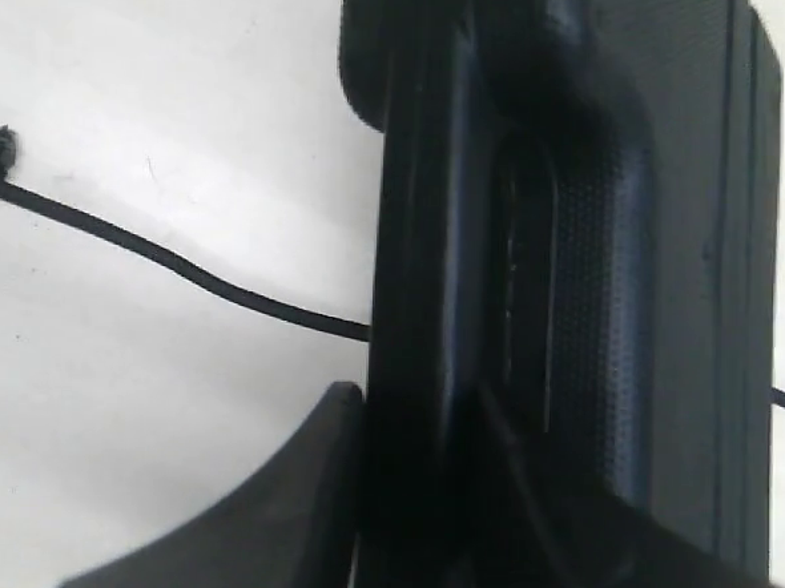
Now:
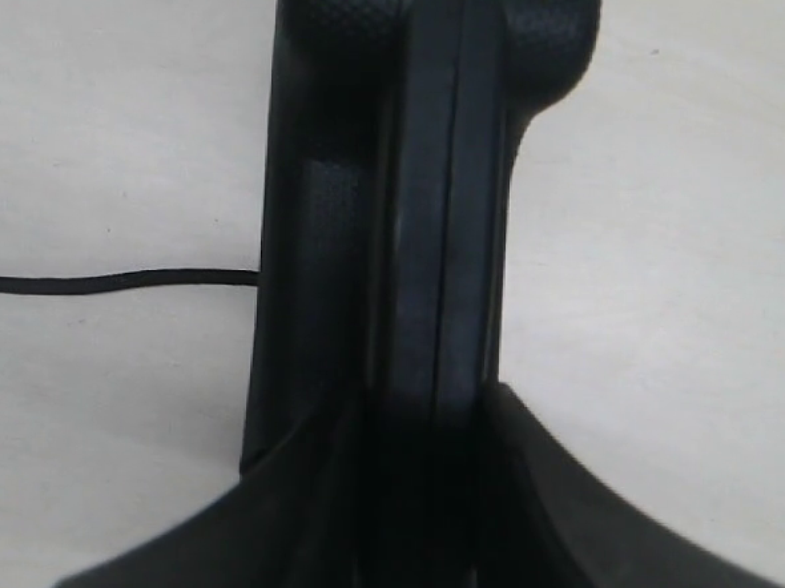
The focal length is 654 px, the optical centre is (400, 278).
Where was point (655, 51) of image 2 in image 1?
out of view
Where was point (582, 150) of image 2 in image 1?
out of view
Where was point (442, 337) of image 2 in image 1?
moved
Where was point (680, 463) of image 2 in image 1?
out of view
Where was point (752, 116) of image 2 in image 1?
out of view
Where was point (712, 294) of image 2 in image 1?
out of view
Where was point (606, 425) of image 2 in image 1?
out of view
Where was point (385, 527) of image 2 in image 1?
moved
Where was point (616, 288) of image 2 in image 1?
out of view
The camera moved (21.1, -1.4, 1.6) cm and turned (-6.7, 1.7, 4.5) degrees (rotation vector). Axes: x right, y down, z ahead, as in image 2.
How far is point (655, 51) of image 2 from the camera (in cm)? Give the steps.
In image 1: out of view, so can't triangulate
Depth ≈ 33.1 cm
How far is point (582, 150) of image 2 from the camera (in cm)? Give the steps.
In image 1: out of view, so can't triangulate
Depth ≈ 32.6 cm
